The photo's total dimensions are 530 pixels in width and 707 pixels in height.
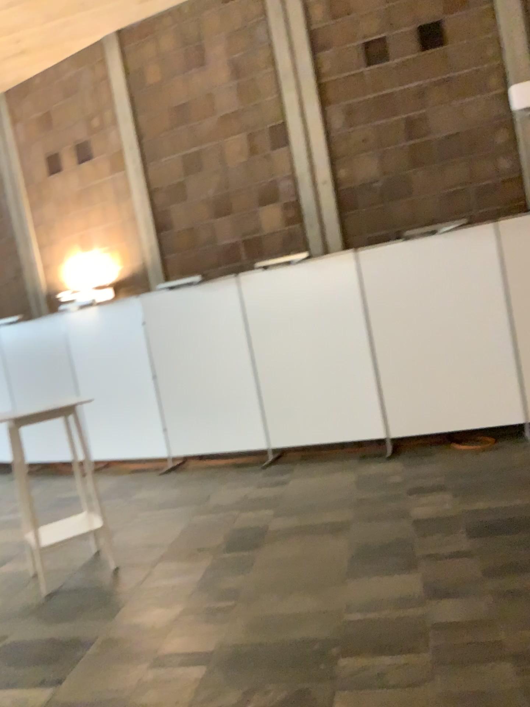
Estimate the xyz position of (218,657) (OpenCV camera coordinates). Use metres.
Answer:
(-0.21, 1.46, 2.78)

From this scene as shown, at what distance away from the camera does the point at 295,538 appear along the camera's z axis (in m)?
3.97

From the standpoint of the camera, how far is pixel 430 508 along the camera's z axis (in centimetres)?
406

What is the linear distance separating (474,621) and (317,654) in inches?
28.6

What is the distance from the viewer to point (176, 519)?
4.74m

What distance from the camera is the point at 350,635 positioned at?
9.03 feet

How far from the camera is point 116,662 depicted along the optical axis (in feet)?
9.43

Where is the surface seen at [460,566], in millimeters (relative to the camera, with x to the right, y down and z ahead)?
(1058, 1182, 3184)

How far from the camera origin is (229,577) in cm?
357

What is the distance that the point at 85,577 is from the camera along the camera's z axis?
13.0ft

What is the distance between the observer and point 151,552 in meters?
4.14

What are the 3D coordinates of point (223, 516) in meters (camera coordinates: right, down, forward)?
(-0.31, 1.33, 4.64)

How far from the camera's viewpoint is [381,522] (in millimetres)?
3980

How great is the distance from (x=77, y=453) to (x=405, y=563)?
2.22m
